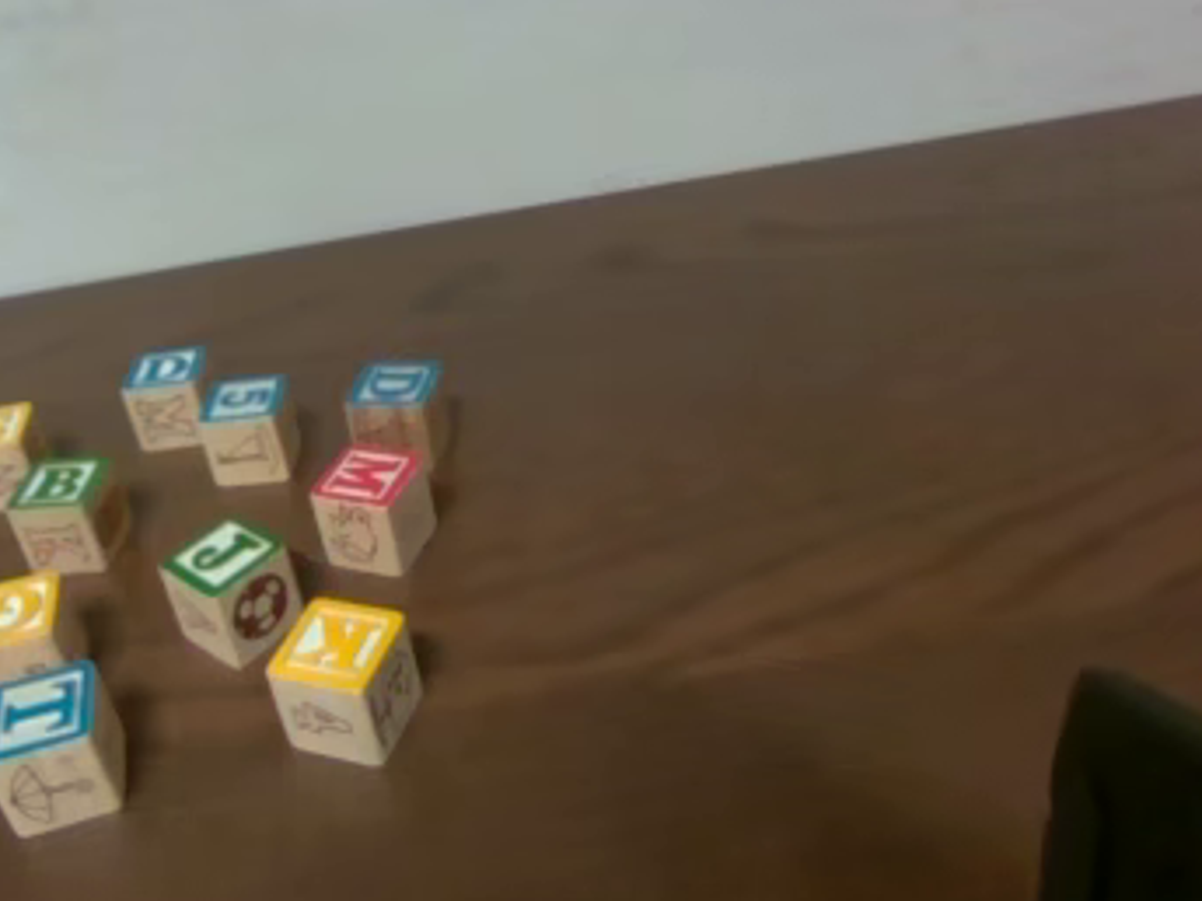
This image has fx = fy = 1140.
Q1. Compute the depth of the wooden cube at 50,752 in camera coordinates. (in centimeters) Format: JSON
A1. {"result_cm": 29.3}

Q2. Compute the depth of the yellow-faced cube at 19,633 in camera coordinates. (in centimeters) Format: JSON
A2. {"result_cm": 33.2}

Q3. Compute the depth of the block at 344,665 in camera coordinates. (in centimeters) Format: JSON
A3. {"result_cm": 30.2}

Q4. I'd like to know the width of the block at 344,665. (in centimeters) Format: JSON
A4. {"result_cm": 4.3}

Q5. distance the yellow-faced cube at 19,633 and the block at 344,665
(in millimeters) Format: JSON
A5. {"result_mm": 103}

